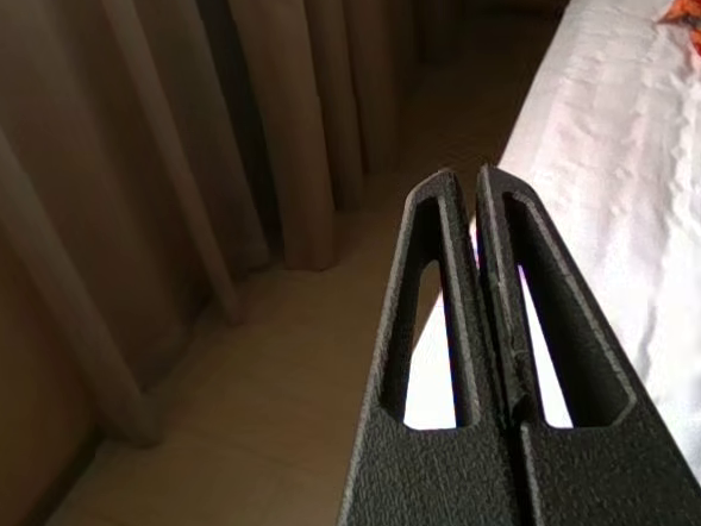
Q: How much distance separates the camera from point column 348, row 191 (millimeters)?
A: About 1762mm.
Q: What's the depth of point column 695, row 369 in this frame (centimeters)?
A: About 75cm.
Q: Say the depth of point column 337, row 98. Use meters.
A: About 1.49m.
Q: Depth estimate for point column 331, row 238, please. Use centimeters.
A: About 162cm.
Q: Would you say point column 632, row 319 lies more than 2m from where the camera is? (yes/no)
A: No.
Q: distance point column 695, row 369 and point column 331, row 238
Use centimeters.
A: About 96cm.
